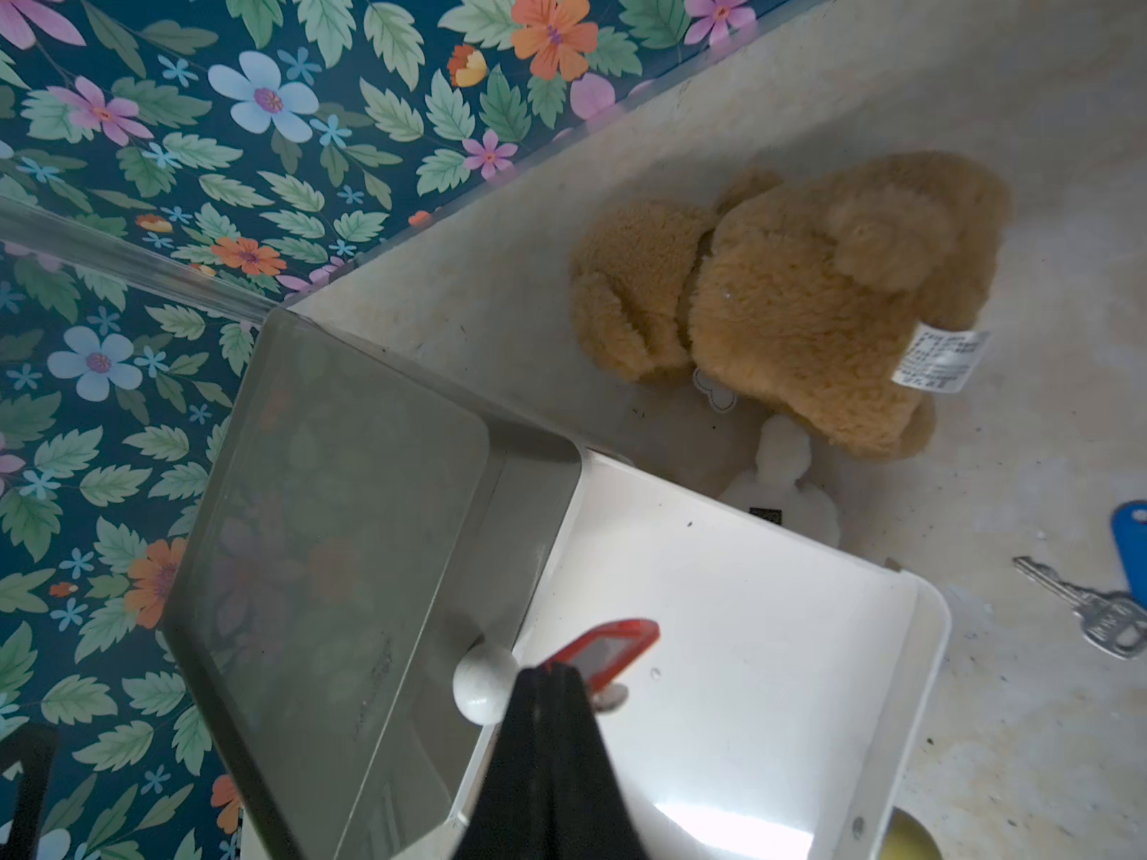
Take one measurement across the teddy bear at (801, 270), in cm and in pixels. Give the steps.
True size ≈ 18.5 cm
Opposite edges: (618, 209), (972, 327)
Apparent size = √((972 - 618)² + (327 - 209)²) = 373 px
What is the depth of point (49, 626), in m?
0.538
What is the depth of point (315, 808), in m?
0.193
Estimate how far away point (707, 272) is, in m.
0.254
